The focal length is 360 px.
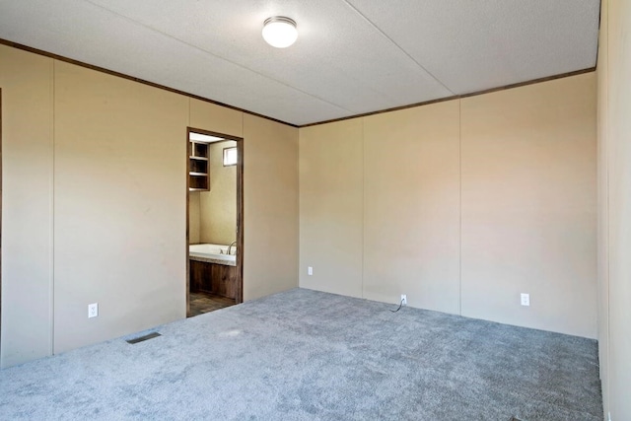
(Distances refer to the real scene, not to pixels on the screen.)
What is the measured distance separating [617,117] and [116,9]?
2773mm

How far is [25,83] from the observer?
2824 millimetres

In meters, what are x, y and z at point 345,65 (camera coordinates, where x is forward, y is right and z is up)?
(3.21, 0.27, 1.30)

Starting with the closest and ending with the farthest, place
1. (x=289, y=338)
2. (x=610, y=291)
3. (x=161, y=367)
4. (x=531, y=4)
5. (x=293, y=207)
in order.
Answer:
(x=610, y=291) < (x=531, y=4) < (x=161, y=367) < (x=289, y=338) < (x=293, y=207)

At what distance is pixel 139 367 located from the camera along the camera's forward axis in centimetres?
275

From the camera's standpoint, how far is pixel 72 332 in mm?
3094

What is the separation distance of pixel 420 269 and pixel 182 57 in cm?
340

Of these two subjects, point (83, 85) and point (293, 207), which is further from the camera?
point (293, 207)

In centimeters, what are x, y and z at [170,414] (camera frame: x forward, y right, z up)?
(213, -87, -122)

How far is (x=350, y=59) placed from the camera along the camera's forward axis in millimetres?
3086

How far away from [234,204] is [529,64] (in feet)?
15.6

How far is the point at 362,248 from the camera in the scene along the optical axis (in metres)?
4.86

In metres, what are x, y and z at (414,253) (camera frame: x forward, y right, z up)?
(4.39, 1.22, -0.53)

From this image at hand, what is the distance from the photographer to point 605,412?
1.98m

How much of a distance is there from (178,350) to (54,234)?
56.3 inches

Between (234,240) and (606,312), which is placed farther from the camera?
(234,240)

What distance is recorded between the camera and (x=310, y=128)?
5.44 metres

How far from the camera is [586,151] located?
3.30m

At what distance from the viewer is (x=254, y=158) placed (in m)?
4.86

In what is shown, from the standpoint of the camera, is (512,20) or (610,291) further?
(512,20)

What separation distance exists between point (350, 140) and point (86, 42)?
3188mm

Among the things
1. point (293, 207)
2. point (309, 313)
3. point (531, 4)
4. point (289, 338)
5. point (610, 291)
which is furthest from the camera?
point (293, 207)

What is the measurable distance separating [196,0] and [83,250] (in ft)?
7.64
